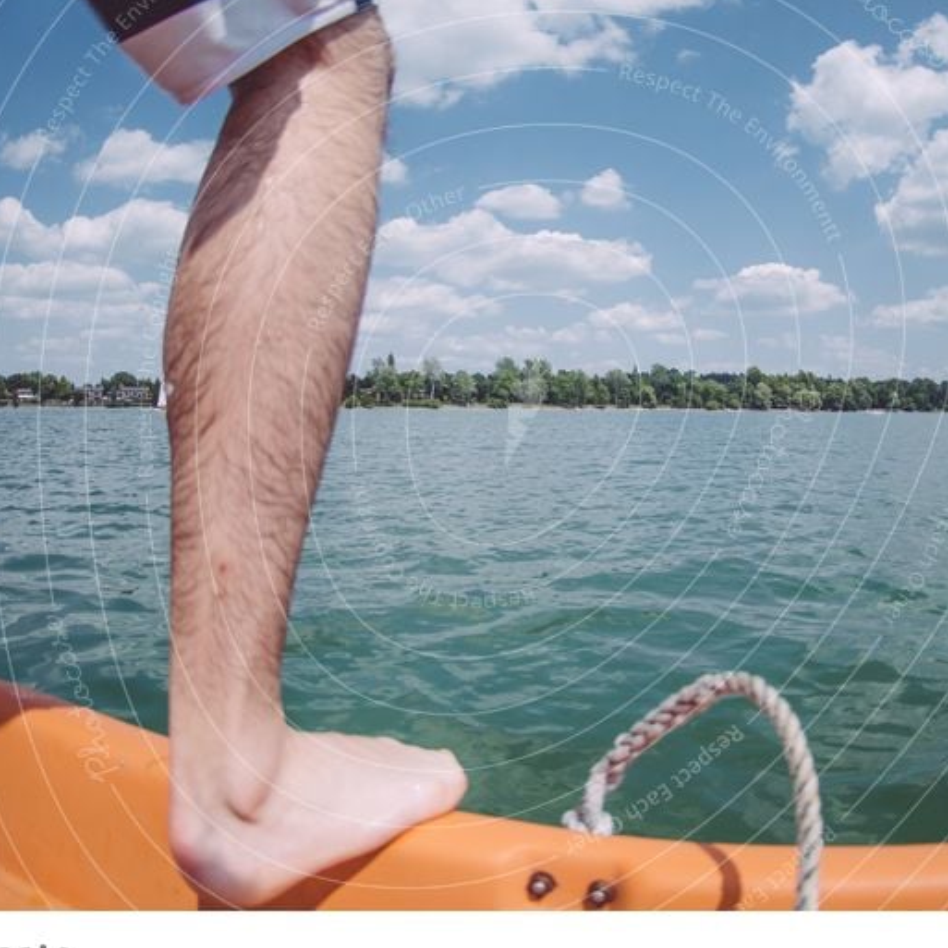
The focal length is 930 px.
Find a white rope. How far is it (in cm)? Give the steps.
Position in the image: (688, 712)
Edge pixels: (616, 740), (819, 793)
Size in the image = sqrt((819 - 616)^2 + (793 - 740)^2) = 210 px
Actual size: about 13.0 cm
Distance from the camera = focal length * actual size / size in the image = 930 * 13.0 / 210 = 57.6 cm
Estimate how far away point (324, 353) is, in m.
0.545
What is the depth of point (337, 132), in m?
0.555
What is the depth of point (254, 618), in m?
0.536
